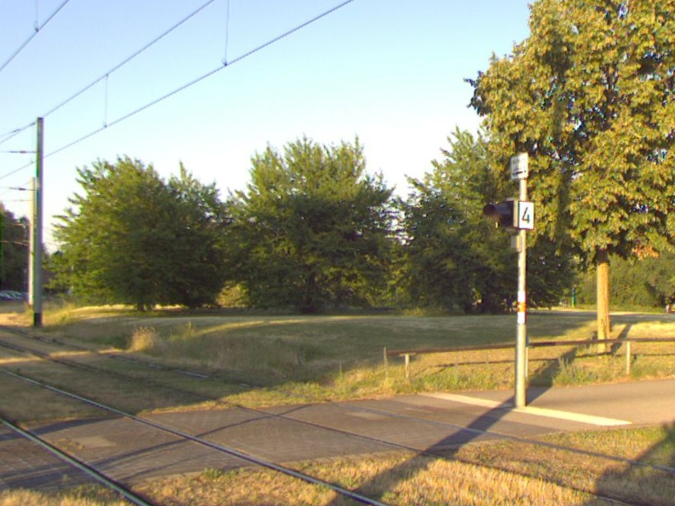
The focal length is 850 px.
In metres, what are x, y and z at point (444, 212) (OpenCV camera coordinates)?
(5.63, -2.04, 43.92)

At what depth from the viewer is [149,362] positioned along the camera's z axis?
786 inches

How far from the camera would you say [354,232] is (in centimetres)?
4923

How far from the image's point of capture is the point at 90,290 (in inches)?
1896

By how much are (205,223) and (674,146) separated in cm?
3640

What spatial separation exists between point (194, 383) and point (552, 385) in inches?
254

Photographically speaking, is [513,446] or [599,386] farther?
[599,386]

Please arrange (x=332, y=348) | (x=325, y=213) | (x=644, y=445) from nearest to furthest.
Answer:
(x=644, y=445) → (x=332, y=348) → (x=325, y=213)

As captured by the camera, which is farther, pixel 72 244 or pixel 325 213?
pixel 72 244

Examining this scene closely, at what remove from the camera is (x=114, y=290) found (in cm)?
4668

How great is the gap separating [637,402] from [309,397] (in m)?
5.03

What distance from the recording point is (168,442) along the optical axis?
364 inches

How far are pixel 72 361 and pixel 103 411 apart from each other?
953cm

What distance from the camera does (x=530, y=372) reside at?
15.4 m

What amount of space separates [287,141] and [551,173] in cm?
3260

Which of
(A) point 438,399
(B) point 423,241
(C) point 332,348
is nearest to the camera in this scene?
(A) point 438,399

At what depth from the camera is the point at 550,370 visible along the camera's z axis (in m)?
15.6

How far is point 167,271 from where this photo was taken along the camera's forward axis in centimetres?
4645

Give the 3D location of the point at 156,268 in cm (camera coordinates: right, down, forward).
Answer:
(-952, 84, 4620)

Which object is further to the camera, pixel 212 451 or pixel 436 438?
pixel 436 438

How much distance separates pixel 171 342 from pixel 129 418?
12.6m

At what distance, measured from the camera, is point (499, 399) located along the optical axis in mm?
12680

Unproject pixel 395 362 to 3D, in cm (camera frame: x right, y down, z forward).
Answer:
(121, 219, 1749)
